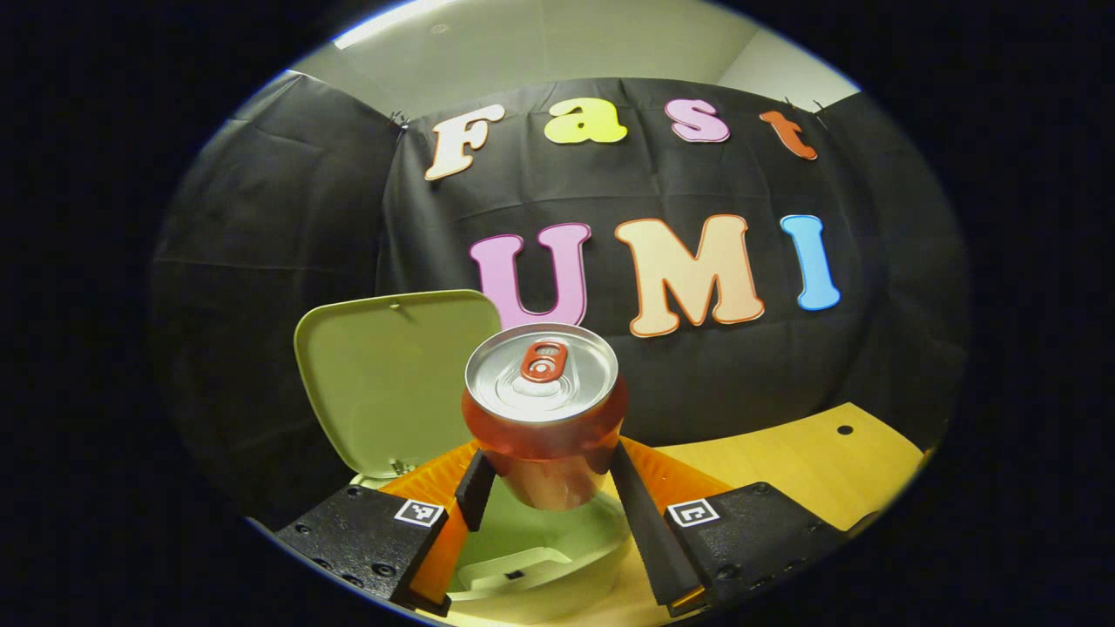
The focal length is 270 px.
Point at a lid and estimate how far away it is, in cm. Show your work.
Position in the image: (543, 368)
Edges: (465, 373), (617, 373)
Span in the image = 617 - 465 = 152 px
Physical span ≈ 5.5 cm
Depth = focal length · physical span / span in the image = 270 · 5.5 / 152 = 9.8 cm
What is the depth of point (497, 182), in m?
0.623
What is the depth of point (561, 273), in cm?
60.1
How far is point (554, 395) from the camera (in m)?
0.088
